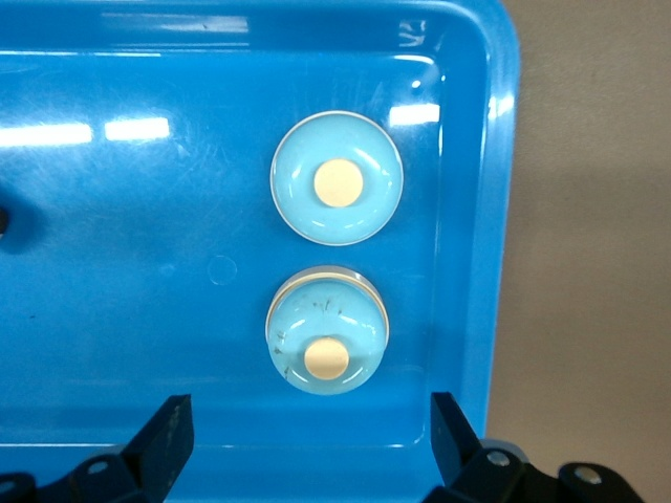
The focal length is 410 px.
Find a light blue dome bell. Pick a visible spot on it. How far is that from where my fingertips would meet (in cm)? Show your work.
Where the fingertips would meet: at (311, 400), depth ≈ 16.4 cm
Light blue dome bell: at (337, 172), depth ≈ 16.3 cm
Ahead = object depth − fingertip depth = 16.3 − 16.4 = -0.1 cm
Right of the fingertips ≈ 1.0 cm
Down from the fingertips ≈ -9.2 cm
Distance = √(ahead² + right² + down²) = √((-0.1)² + 1.0² + (-9.2)²) = 9.3 cm
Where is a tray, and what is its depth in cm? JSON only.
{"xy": [150, 250], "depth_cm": 21.3}
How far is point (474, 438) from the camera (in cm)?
11.6
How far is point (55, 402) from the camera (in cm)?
23.2
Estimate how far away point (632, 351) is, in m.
0.229
